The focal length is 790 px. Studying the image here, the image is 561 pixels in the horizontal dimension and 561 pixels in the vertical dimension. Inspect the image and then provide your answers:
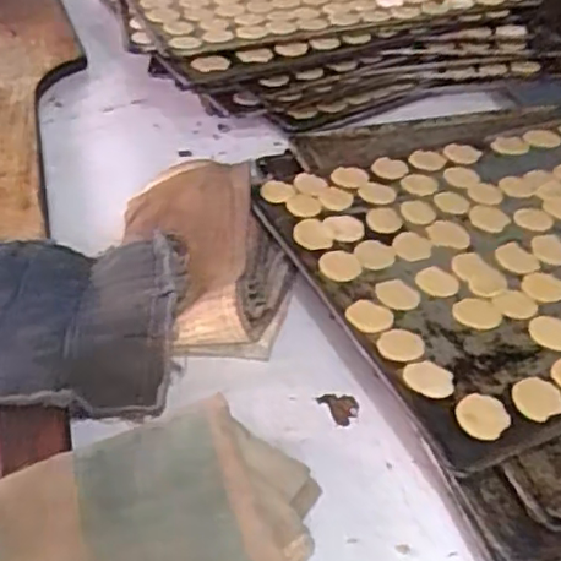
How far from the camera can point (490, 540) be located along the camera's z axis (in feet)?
1.437

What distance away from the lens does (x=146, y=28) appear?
2.745 ft

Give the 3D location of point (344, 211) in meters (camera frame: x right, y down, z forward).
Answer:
(0.054, -0.058, 0.659)

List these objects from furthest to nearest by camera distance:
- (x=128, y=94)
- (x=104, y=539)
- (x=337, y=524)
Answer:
(x=128, y=94) > (x=337, y=524) > (x=104, y=539)

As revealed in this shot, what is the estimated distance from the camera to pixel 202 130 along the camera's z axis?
2.833 feet

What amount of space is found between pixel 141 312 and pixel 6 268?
0.396ft

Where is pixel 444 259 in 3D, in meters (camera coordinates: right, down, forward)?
(0.128, -0.017, 0.616)

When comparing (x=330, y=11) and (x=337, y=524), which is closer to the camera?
(x=337, y=524)

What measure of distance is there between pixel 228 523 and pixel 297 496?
0.052m

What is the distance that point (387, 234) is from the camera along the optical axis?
638 millimetres

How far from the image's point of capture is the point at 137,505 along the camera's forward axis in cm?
44.4

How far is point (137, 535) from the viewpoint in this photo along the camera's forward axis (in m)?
0.431

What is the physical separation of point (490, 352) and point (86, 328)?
27.8cm

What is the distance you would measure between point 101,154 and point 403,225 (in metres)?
0.348

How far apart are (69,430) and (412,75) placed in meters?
0.568

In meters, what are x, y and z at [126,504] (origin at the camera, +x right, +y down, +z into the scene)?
(-0.085, 0.124, 0.444)

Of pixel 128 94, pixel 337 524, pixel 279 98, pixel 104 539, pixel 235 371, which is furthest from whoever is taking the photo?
pixel 128 94

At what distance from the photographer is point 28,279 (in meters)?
0.598

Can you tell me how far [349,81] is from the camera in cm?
85.0

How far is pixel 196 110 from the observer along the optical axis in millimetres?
854

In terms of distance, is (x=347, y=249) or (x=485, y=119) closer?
(x=347, y=249)

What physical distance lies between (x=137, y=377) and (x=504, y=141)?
1.476 feet

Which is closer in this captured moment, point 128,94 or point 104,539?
point 104,539
